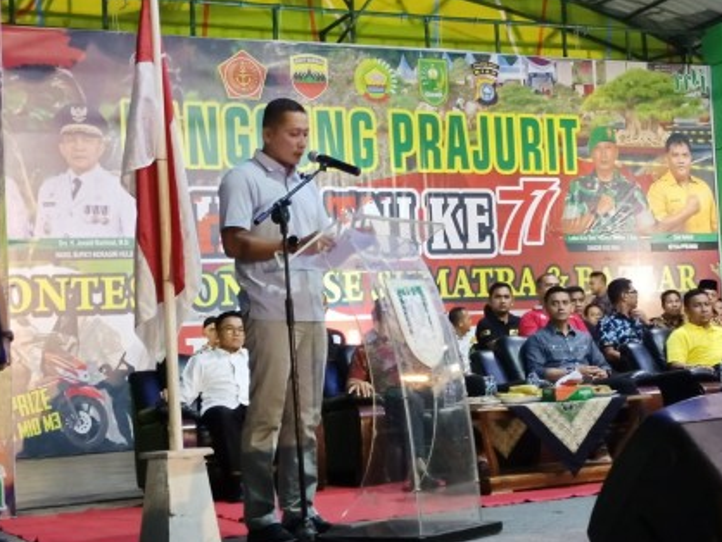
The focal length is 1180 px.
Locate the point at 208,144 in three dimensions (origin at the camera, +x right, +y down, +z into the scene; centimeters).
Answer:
(-152, -126, 1183)

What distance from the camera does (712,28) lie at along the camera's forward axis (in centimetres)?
1545

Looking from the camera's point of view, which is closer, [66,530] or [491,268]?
[66,530]

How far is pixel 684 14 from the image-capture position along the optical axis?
15755mm

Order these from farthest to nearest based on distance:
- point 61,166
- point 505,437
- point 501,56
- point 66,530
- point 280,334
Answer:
point 501,56 → point 61,166 → point 505,437 → point 66,530 → point 280,334

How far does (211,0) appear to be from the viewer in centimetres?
1324

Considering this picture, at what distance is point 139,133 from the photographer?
3.78 m

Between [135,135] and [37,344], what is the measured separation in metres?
7.74

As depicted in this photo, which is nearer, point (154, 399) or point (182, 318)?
point (182, 318)

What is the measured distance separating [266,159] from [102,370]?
781cm

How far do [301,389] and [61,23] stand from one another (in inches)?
401

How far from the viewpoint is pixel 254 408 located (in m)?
3.88

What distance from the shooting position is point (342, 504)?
5.43 m

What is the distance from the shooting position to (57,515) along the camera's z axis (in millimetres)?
5830

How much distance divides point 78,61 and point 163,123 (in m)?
8.09

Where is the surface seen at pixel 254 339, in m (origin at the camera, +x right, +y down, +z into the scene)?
(-0.35, 0.22, 3.89)

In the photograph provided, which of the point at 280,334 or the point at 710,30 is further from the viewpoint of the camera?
the point at 710,30

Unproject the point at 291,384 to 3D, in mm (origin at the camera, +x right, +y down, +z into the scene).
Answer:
(-228, 369, 3881)

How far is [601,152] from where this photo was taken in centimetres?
1350

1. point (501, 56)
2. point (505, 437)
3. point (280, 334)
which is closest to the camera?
point (280, 334)

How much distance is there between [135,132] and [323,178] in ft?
27.3

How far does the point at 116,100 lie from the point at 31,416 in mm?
3131

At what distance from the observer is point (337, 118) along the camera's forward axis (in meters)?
12.4
